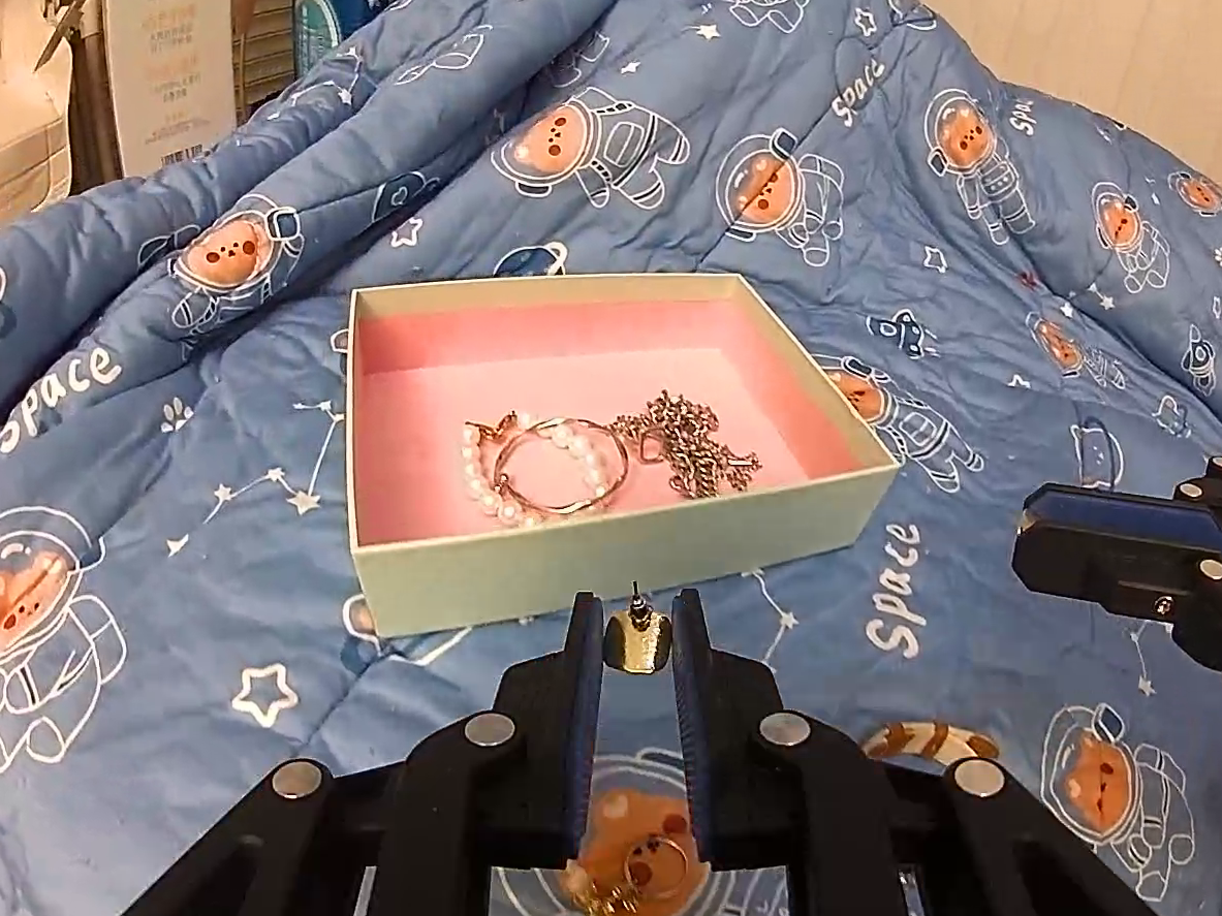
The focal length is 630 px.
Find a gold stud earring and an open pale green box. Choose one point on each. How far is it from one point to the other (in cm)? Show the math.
Gold stud earring: at (636, 643), depth ≈ 12.6 cm
Open pale green box: at (600, 565), depth ≈ 20.5 cm
Offset across the image ≈ 1.2 cm
Depth offset = 20.5 - 12.6 = 7.9 cm
Straight-line distance = √(offset across the image² + depth offset²) = √(1.2² + 7.9²) = 8.0 cm
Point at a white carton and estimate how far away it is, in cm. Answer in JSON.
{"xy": [166, 51], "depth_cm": 33.6}
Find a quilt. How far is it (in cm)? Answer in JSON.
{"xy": [849, 162], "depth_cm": 40.9}
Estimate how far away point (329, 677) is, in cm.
17.8
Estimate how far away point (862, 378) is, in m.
0.36
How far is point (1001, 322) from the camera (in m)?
0.44
